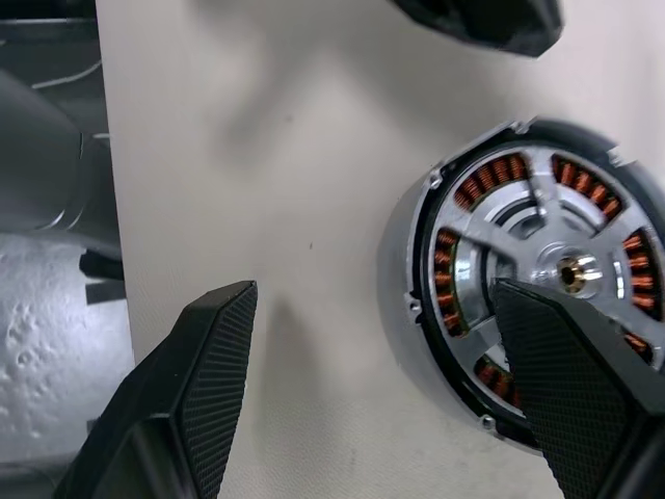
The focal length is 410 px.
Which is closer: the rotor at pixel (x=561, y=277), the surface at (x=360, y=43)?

The rotor at pixel (x=561, y=277).

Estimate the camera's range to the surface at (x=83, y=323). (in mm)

About 705 mm.

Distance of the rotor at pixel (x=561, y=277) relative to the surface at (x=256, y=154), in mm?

About 97 mm.

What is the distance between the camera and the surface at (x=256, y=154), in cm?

About 13.3 cm.

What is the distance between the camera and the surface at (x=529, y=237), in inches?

About 4.4 in.

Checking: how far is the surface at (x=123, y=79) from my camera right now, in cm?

About 13.3 cm.

